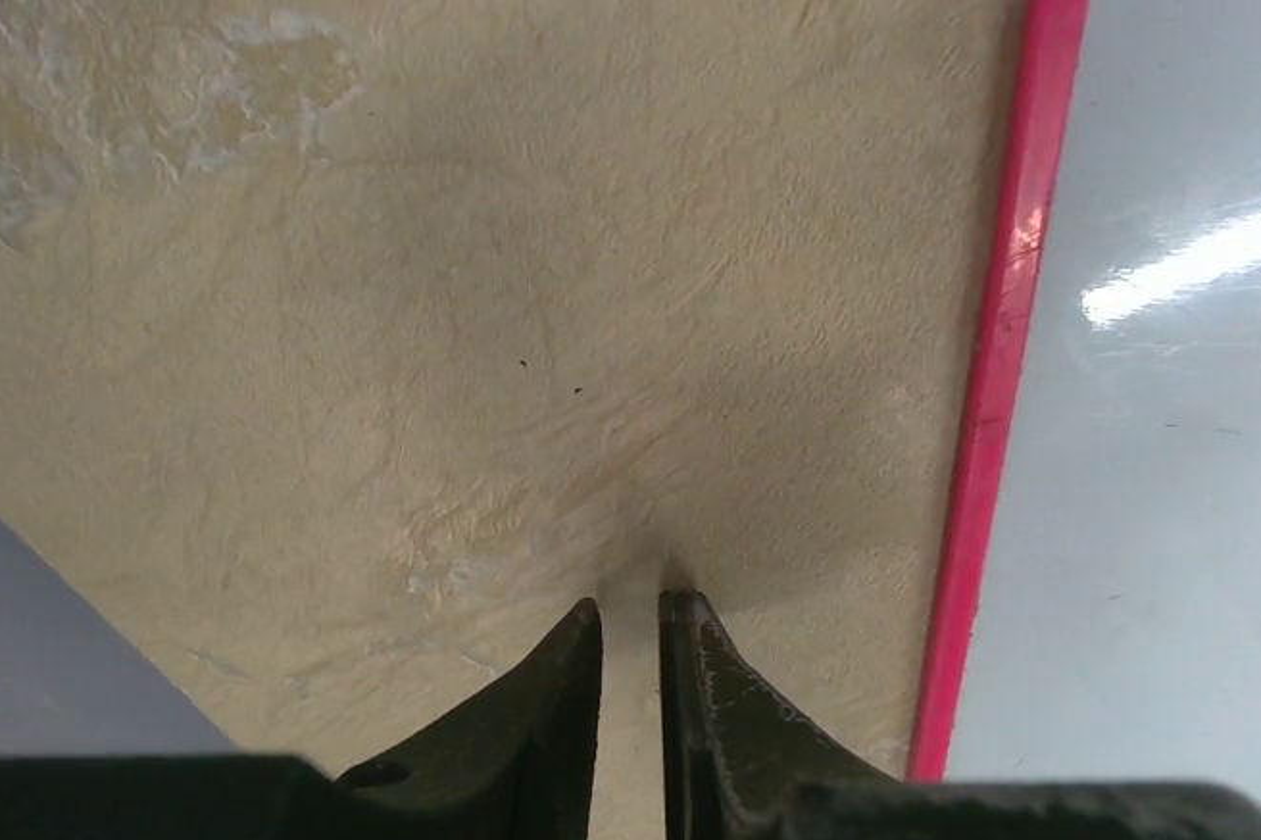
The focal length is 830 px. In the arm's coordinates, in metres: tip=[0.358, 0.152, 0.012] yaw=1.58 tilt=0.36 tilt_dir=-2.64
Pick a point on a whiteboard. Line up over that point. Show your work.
Whiteboard: pixel (1233, 623)
Where the gripper would land: (645, 597)
Gap right in the image ≈ 0.098 m
Gap up in the image ≈ 0.007 m, ignoring height (the point only appears below the landing spot because of the viewpoint)
Image right, in the arm's axes = (cos(yaw), sin(yaw)) = (cos(1.58), sin(1.58)) = (-0.009, 1.000)
Image up, in the arm's axes = (-sin(yaw), cos(yaw)) = (-1.000, -0.009)
Move = gap right · image right + gap up · image up = 0.098 · (-0.009, 1.000) + 0.007 · (-1.000, -0.009) = (-0.008, 0.098) m
New position = tip + move = (0.358, 0.152) + (-0.008, 0.098) = (0.350, 0.250) m
Length of the move = √((-0.008)² + 0.098²) = 0.098 m
Lined up already (within 0.02 m)? 0.098 ≥ 0.02, so no
